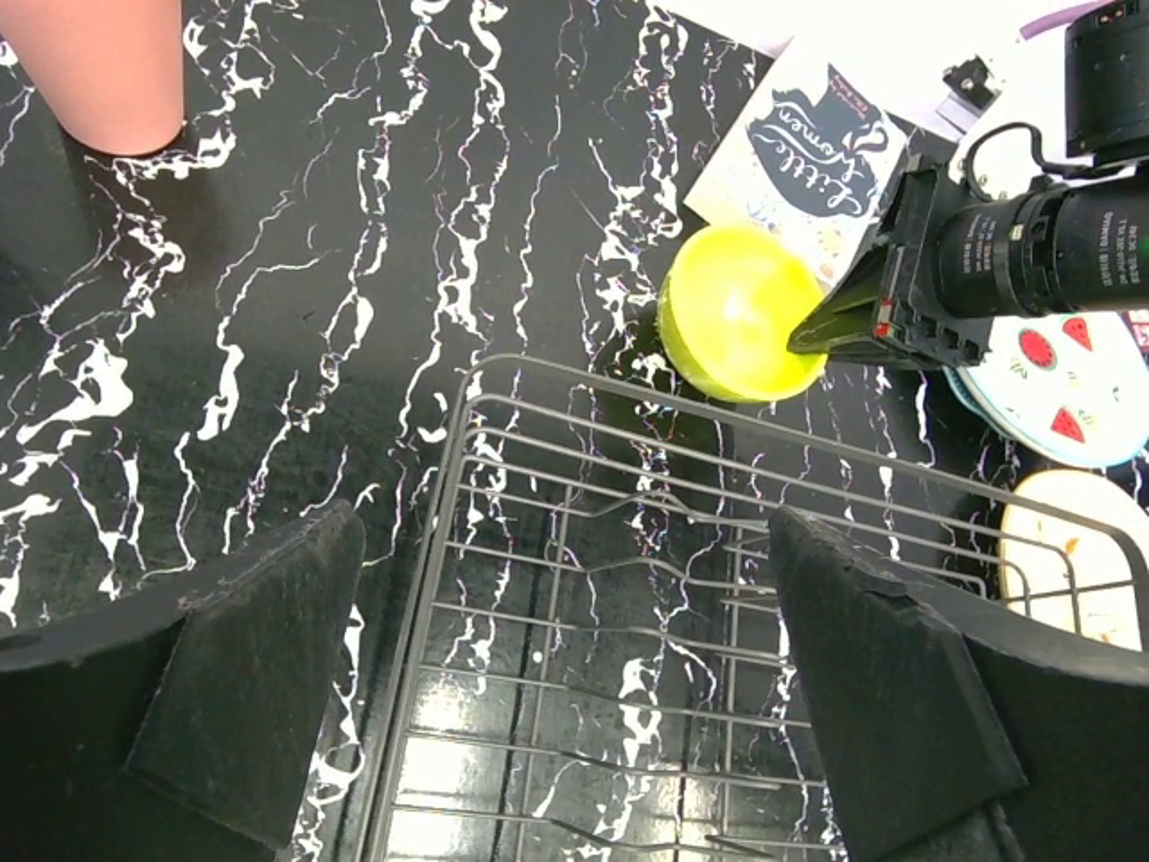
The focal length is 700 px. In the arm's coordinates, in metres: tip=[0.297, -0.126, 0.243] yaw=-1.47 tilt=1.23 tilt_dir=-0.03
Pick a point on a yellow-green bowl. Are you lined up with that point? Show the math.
Yellow-green bowl: at (736, 297)
Spot straight below the gripper: (406, 618)
Gap right in the image ≈ 0.179 m
Gap up in the image ≈ 0.199 m
Image right, in the arm's axes = (cos(yaw), sin(yaw)) = (cos(-1.47), sin(-1.47)) = (0.101, -0.995)
Image up, in the arm's axes = (-sin(yaw), cos(yaw)) = (0.995, 0.101)
Move = gap right × image right + gap up × image up = 0.179 × (0.101, -0.995) + 0.199 × (0.995, 0.101) = (0.216, -0.158) m
New position = tip + move = (0.297, -0.126) + (0.216, -0.158) = (0.513, -0.284) m
Distance to move = √(0.216² + (-0.158)²) = 0.268 m
Lined up (within 0.02 m)? 0.268 ≥ 0.02, so no
